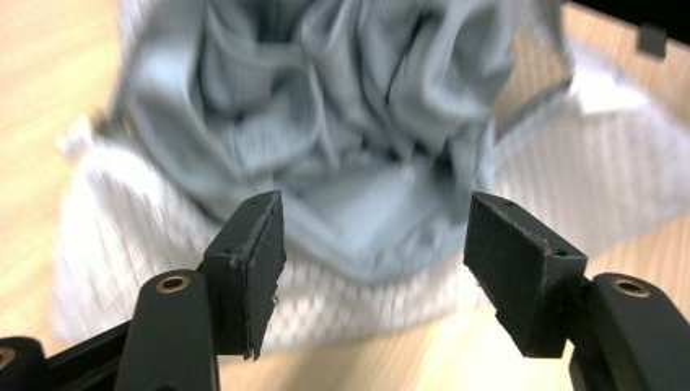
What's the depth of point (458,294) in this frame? 15.3 cm.
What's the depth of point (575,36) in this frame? 29.0 cm.
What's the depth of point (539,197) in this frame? 17.8 cm.
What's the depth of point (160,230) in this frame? 14.1 cm.
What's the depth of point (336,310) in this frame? 14.3 cm.
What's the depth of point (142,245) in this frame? 14.3 cm.
